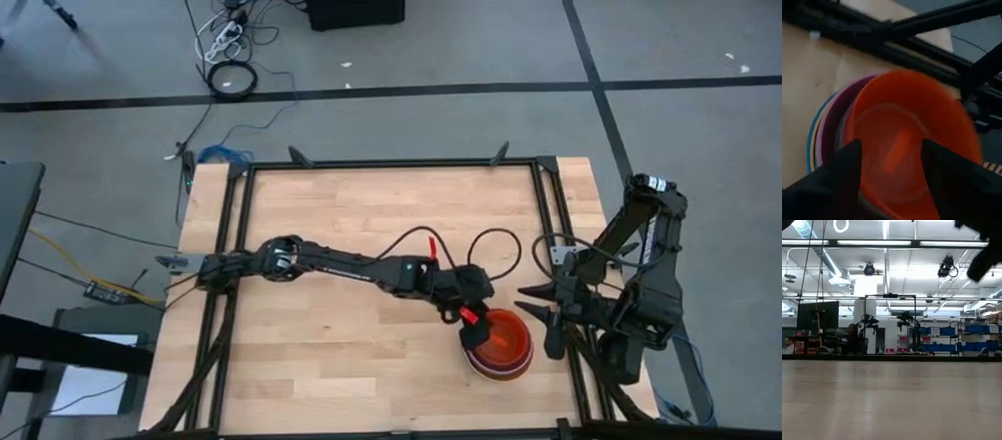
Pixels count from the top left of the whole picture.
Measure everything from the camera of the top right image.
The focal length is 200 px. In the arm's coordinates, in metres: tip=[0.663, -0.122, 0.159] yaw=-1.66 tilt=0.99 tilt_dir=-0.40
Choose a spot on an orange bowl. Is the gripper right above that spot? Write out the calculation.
Orange bowl: pixel (910, 123)
Spot straight below the gripper: (832, 192)
Offset right in the image ≈ 0.049 m
Offset up in the image ≈ 0.052 m
Image right, in the arm's axes = (cos(yaw), sin(yaw)) = (cos(-1.66), sin(-1.66)) = (-0.089, -0.996)
Image up, in the arm's axes = (-sin(yaw), cos(yaw)) = (0.996, -0.089)
Move = offset right × image right + offset up × image up = 0.049 × (-0.089, -0.996) + 0.052 × (0.996, -0.089) = (0.047, -0.053) m
New position = tip + move = (0.663, -0.122) + (0.047, -0.053) = (0.710, -0.175) m
Length of the move = √(0.047² + (-0.053)²) = 0.071 m
Lined up (within 0.02 m)? 0.071 ≥ 0.02, so no
